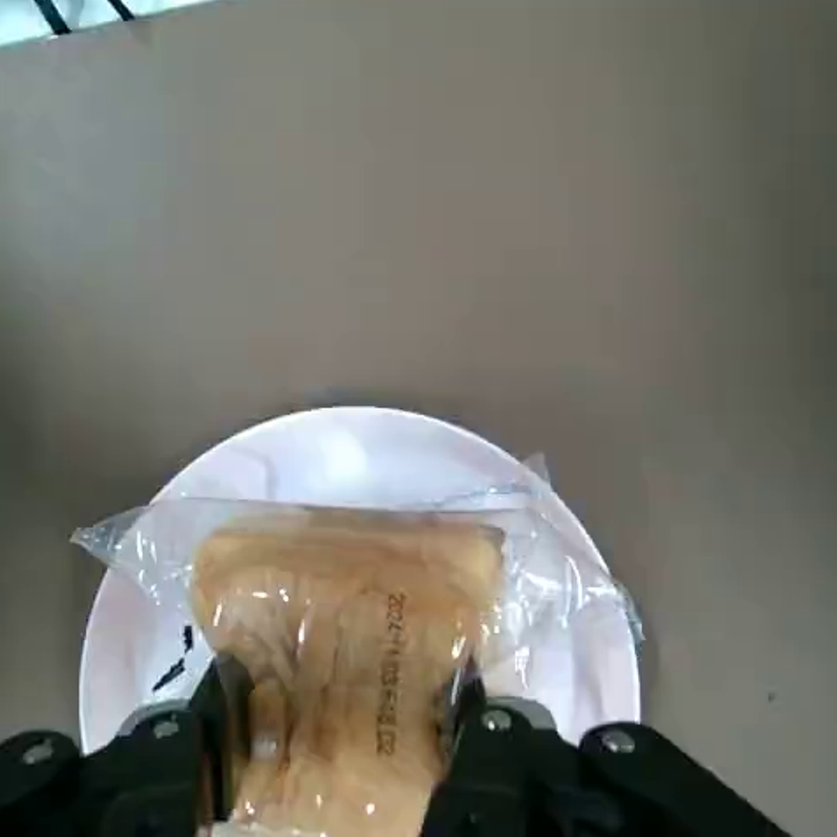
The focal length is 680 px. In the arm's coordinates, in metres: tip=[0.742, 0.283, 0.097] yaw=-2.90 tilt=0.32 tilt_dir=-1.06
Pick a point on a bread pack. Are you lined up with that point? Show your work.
Bread pack: pixel (345, 609)
Spot straight below the gripper: (353, 656)
Error right in the image ≈ -0.001 m
Error up in the image ≈ 0.011 m
Image right, in the arm's axes = (cos(yaw), sin(yaw)) = (cos(-2.90), sin(-2.90)) = (-0.971, -0.239)
Image up, in the arm's axes = (-sin(yaw), cos(yaw)) = (0.239, -0.971)
Move = error right · image right + error up · image up = -0.001 · (-0.971, -0.239) + 0.011 · (0.239, -0.971) = (0.004, -0.010) m
Goal = tip + move = (0.742, 0.283) + (0.004, -0.010) = (0.746, 0.273) m
Length of the move = √(0.004² + (-0.010)²) = 0.011 m
Lined up (within 0.02 m)? 0.011 < 0.02, so yes
